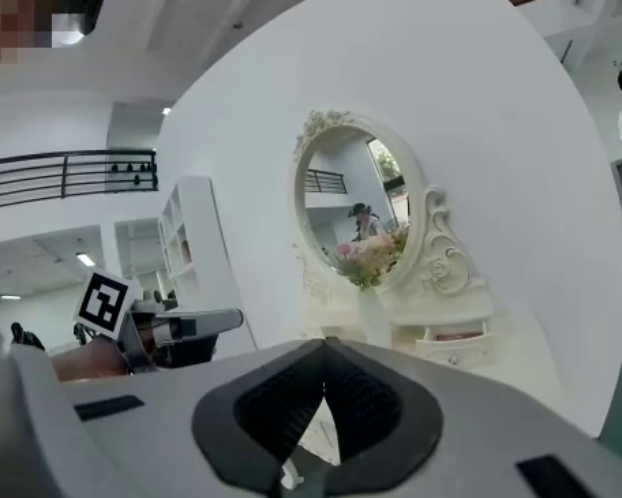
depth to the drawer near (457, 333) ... 436 mm.
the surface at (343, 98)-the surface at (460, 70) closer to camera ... The surface at (460, 70).
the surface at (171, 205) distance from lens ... 1450 mm.
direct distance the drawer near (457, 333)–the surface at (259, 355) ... 551 mm.
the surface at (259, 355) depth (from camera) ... 90 mm.
